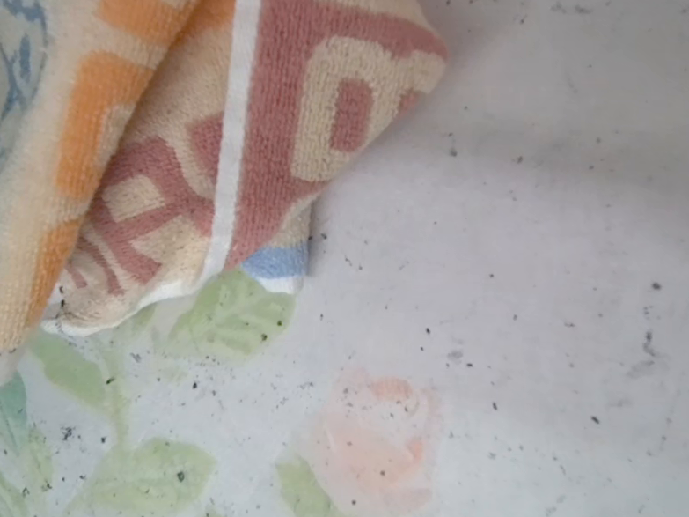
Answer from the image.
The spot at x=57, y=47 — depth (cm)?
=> The depth is 13.1 centimetres.
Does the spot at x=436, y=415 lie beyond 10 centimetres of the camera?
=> Yes
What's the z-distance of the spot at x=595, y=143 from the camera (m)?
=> Maybe 0.165 metres.
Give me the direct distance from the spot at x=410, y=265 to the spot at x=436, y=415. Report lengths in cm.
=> Around 4.5 centimetres.
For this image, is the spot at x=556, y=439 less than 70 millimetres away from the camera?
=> No
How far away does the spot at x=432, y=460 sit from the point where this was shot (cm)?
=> Depth: 18.9 centimetres.
